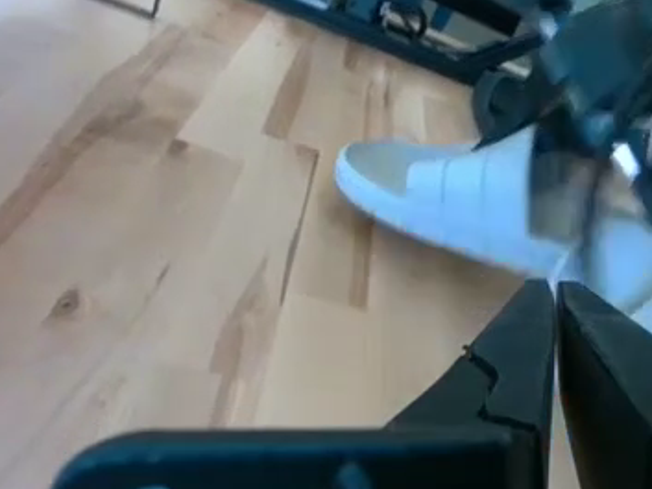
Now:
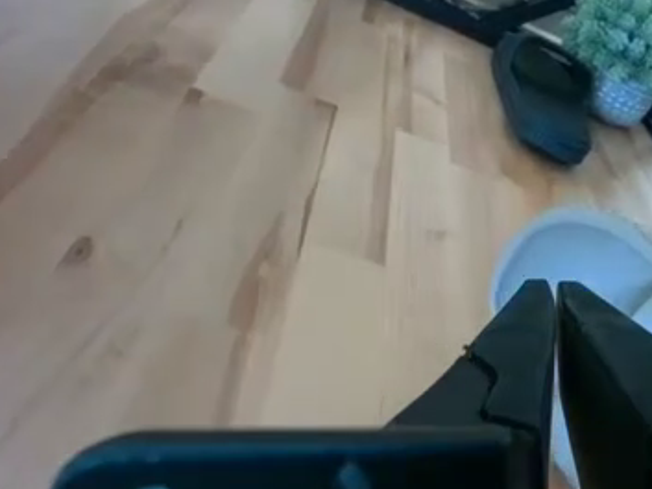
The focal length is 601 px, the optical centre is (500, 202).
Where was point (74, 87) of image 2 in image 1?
[61, 144]
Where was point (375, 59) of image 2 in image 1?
[357, 104]
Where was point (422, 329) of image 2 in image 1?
[402, 369]
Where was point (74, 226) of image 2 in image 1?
[63, 277]
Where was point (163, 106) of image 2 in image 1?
[148, 158]
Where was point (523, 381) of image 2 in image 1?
on the gripper
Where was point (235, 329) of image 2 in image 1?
[218, 376]
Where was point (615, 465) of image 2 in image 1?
on the gripper
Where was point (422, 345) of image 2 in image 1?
[402, 385]
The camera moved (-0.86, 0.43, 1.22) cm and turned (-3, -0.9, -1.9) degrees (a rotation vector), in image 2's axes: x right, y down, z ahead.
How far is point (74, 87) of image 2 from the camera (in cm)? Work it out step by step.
Same point in image 1: (61, 144)
Lens distortion: small
Without the rotation = (61, 144) rotated by (3, 0.9, 1.9) degrees = (75, 99)
Shift in y = 99 - 87 = 12 px
Pixels from centre = 99 - 202 = -103 px
Depth = (focal length * move down - pixels from centre * move ahead) / shift = (601 * 0.43 - (-103) * 1.22) / 12 = (258.43 - (-125.66)) / 12 = 384.09 / 12 = 32.0 cm
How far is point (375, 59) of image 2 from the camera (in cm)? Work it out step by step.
Same point in image 1: (357, 104)
Lens distortion: small
Without the rotation = (357, 104) rotated by (3, 0.9, 1.9) degrees = (369, 67)
Shift in y = 67 - 59 = 8 px, too small to triangulate
Estimated depth ~ 54.4 cm
